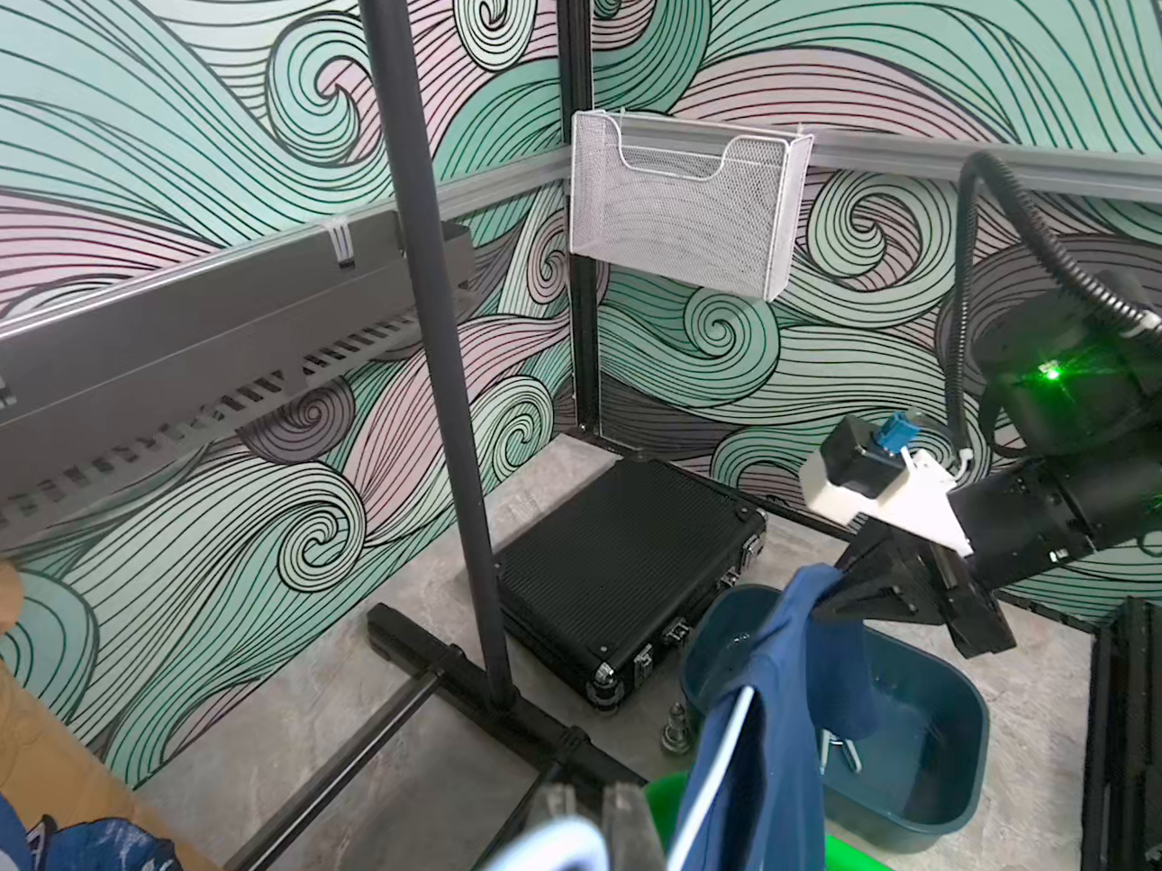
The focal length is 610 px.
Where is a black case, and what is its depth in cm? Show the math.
Location: (618, 572)
Edge pixels: (560, 506), (693, 624)
Size in the image = sqrt((693 - 560)^2 + (624 - 506)^2) = 178 px
Real size ≈ 20.2 cm
Distance from the camera = focal length * real size / size in the image = 610 * 20.2 / 178 = 69.2 cm
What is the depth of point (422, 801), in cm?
54.3
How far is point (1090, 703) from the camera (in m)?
0.585
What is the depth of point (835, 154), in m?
0.626
